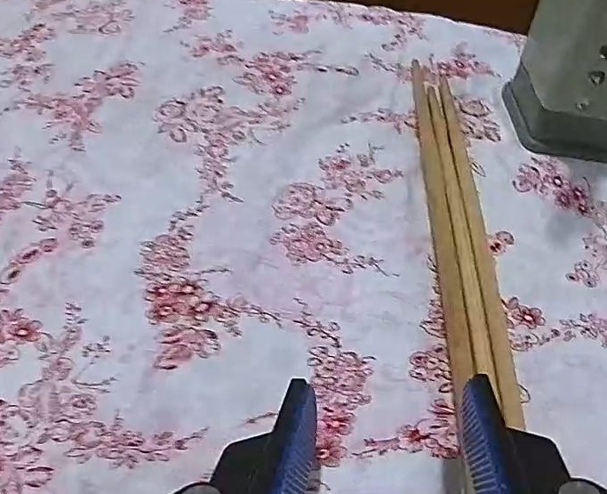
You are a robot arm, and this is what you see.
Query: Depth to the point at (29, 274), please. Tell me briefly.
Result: It's about 180 millimeters away.
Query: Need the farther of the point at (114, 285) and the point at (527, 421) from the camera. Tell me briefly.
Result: The point at (114, 285) is deeper.
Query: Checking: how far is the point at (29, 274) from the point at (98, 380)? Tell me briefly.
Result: Best guess: 52 millimeters.
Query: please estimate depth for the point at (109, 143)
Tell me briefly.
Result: The depth is 226 millimeters.
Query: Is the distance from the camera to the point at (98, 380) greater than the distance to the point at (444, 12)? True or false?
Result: False
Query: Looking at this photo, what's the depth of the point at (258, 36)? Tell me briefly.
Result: The camera is 292 millimeters from the point at (258, 36).
